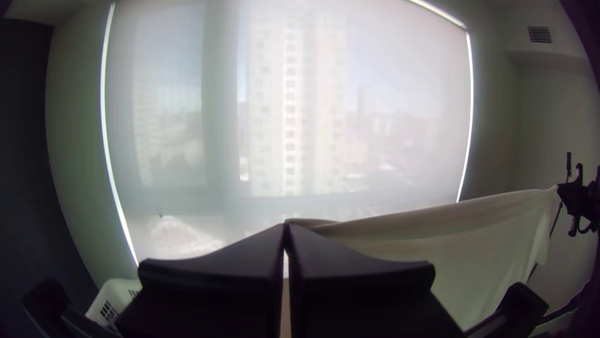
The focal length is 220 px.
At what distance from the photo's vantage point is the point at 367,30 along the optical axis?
74.6cm

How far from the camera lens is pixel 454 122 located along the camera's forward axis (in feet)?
2.90

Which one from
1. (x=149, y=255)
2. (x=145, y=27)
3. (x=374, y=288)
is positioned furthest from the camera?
(x=149, y=255)

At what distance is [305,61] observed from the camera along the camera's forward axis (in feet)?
2.56

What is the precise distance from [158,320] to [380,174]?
40.50 inches

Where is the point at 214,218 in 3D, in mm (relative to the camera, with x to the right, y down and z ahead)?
(-315, 203, 910)

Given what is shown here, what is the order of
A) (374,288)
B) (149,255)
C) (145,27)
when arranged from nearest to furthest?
1. (374,288)
2. (145,27)
3. (149,255)

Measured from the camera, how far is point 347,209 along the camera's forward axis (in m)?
0.98

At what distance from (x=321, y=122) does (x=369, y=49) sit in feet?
1.33

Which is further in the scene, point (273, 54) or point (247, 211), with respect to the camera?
point (247, 211)

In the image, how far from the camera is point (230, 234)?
941 mm

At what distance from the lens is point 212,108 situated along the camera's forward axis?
0.79m

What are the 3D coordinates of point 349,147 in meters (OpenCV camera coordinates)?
(0.278, -0.110, 0.893)

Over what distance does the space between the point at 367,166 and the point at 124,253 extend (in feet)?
4.45

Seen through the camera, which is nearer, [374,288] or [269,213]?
[374,288]

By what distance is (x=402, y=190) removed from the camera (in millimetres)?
982

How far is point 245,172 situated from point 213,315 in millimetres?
852

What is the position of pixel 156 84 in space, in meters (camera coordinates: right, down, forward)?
(-0.531, -0.368, 0.724)

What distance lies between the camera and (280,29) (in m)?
0.73

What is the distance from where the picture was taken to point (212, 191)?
875 millimetres

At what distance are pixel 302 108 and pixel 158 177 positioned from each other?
67.9cm

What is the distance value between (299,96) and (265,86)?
0.14 metres
